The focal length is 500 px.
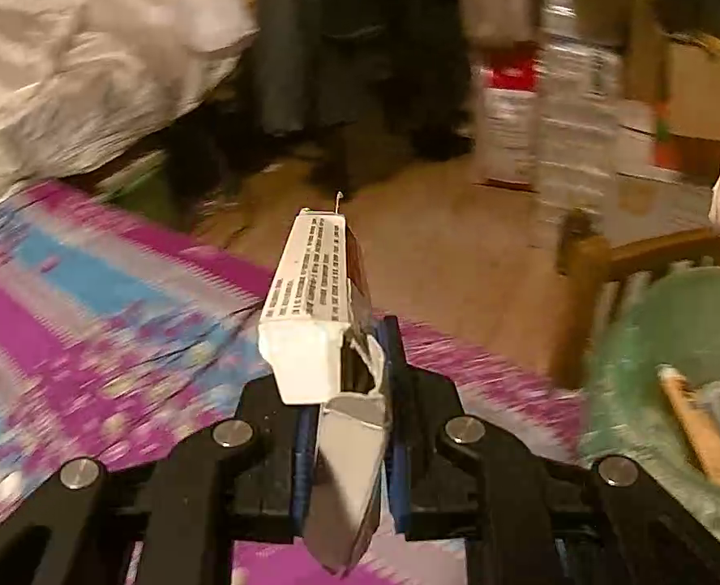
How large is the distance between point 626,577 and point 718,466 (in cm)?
44.3

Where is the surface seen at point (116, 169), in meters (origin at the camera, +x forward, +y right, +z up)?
(1.161, -0.638, 0.305)

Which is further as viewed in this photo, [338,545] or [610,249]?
[610,249]

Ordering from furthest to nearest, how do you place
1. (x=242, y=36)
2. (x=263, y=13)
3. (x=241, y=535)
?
(x=242, y=36)
(x=263, y=13)
(x=241, y=535)

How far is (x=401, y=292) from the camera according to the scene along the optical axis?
123.6 centimetres

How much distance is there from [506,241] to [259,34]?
84.7 centimetres

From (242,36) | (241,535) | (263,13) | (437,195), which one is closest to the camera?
(241,535)

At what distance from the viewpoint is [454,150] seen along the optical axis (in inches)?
63.73

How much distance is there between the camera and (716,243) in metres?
0.470

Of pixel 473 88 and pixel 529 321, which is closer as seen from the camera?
pixel 529 321

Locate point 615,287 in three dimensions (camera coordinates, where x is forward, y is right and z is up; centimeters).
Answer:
(50.1, 28.2, -0.3)

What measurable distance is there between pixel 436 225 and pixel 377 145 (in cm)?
35.7

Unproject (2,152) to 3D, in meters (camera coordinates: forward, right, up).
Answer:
(0.902, -0.829, 0.291)

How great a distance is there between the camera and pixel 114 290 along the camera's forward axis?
541 millimetres

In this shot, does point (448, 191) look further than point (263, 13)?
Yes

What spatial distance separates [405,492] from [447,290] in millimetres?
1165

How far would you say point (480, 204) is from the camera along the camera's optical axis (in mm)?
1448

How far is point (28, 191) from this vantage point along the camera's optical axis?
0.823 metres

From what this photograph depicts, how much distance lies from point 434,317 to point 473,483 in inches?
43.39

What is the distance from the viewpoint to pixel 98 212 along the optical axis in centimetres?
71.6

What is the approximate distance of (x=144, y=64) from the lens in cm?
110.8

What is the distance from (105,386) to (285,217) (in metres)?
1.129

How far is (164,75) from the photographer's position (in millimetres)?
1157
